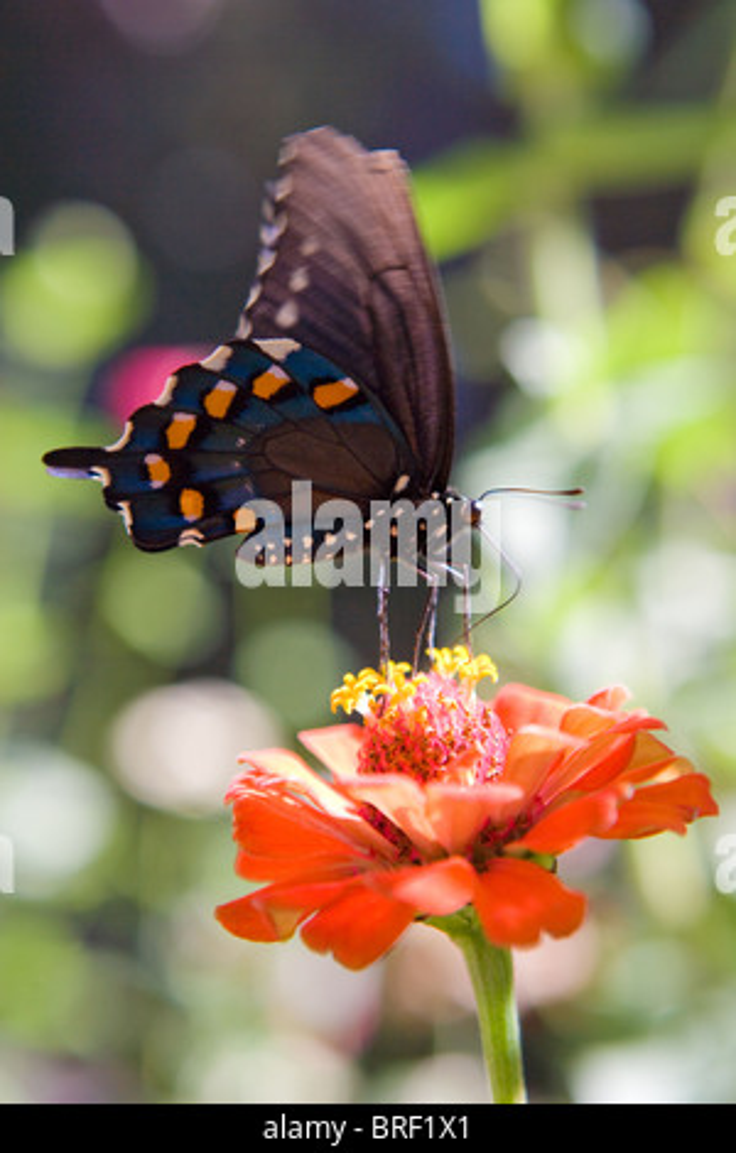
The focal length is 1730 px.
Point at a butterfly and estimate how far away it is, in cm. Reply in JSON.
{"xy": [300, 374], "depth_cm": 25.4}
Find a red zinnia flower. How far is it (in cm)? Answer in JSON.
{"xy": [445, 810], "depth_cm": 18.3}
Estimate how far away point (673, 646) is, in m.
0.297
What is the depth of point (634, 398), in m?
0.298
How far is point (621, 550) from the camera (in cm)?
30.3
